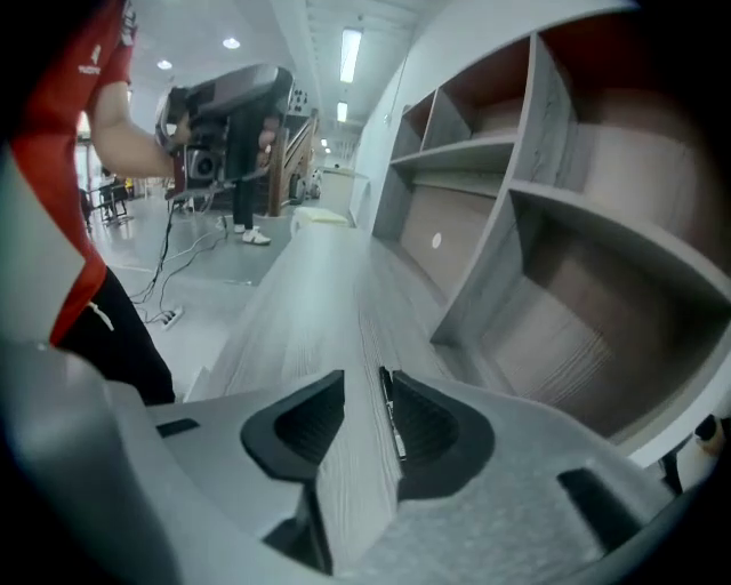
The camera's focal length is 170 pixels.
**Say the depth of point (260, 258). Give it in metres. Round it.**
1.25

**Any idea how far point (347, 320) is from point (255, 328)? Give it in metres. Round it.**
0.15

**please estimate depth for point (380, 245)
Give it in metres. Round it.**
0.71

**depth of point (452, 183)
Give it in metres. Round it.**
0.43

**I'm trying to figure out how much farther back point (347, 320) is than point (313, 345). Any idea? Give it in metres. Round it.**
0.06

